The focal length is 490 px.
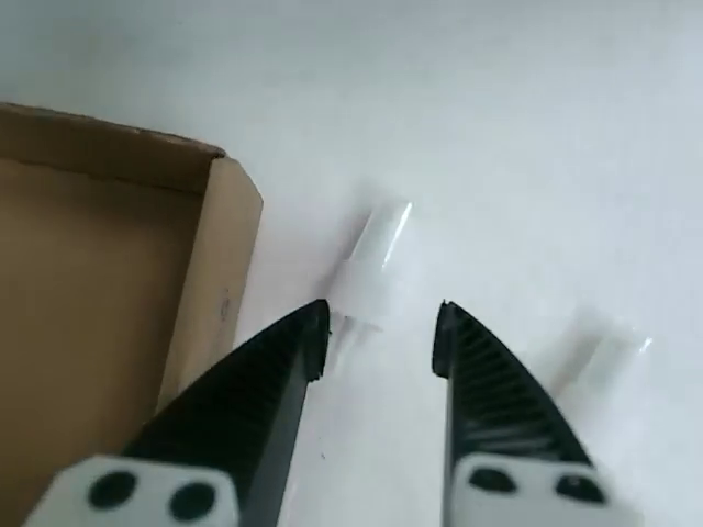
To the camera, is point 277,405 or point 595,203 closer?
point 277,405

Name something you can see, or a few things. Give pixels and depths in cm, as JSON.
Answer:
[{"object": "box wall", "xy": [215, 275], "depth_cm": 13.3}]

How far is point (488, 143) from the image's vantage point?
183 mm

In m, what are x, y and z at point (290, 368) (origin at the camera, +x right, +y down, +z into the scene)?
(-0.016, 0.023, 0.110)

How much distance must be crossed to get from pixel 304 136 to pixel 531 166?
8.4 centimetres

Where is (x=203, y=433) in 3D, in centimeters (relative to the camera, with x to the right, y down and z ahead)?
(-2.8, 3.0, 8.8)

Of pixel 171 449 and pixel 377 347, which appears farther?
pixel 377 347

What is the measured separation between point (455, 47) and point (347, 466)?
156 mm

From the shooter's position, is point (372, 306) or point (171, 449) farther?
point (372, 306)

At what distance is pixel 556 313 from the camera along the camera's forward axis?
17.5 centimetres

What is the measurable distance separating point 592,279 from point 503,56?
0.090 metres

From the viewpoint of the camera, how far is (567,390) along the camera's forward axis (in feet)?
0.558

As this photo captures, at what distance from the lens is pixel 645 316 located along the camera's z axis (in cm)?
17.5

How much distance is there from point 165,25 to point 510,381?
0.176 m

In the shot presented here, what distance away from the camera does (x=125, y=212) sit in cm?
17.4

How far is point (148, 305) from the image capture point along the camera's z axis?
172 millimetres

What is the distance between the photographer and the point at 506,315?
174mm

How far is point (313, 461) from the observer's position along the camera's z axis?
0.165 m
